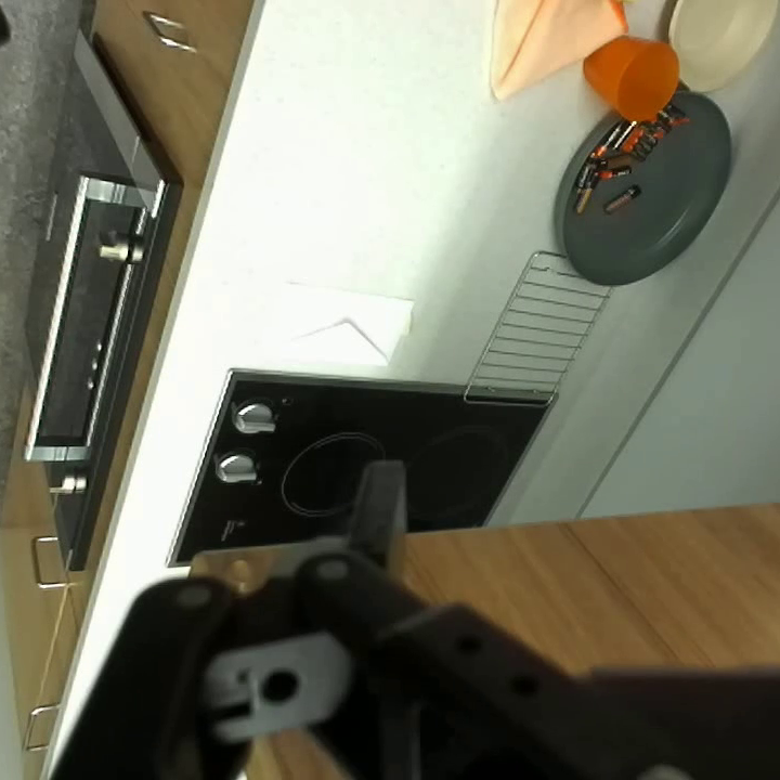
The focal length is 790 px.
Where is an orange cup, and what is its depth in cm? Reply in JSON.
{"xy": [633, 78], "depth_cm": 75.7}
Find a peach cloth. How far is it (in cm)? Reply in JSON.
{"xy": [548, 37], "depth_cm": 72.7}
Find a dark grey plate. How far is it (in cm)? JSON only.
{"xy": [684, 221], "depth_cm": 96.4}
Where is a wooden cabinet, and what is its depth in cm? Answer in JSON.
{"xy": [662, 580], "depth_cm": 37.2}
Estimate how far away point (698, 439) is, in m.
1.02
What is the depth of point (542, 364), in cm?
103.6
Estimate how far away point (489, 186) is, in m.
0.81
